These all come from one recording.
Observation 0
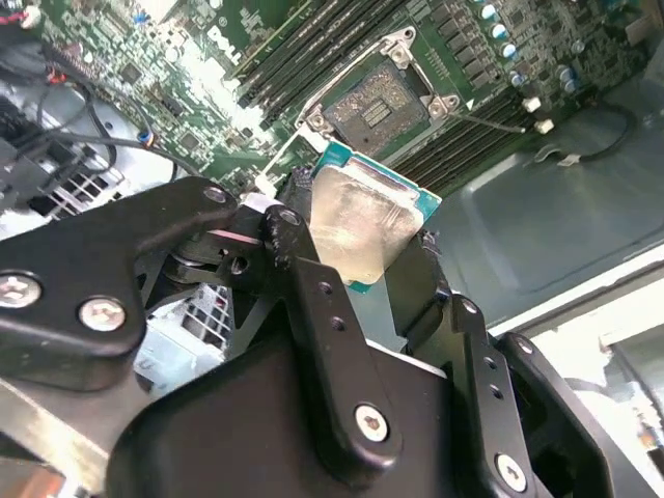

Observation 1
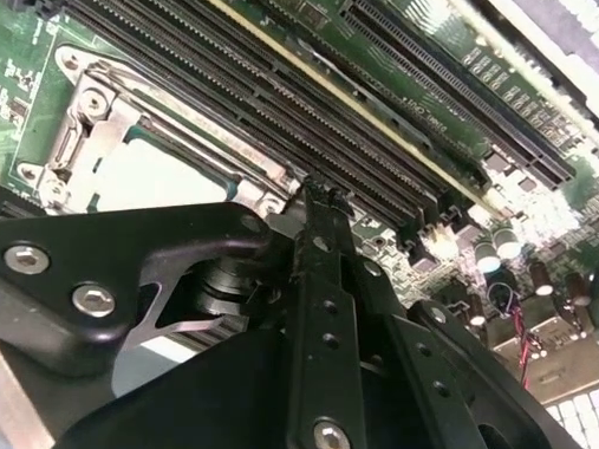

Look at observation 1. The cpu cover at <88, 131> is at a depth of 160 millimeters.
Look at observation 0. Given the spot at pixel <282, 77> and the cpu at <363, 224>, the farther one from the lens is the spot at pixel <282, 77>.
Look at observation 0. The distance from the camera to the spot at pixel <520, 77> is 274 millimeters.
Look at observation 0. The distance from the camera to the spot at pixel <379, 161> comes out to 315 millimeters.
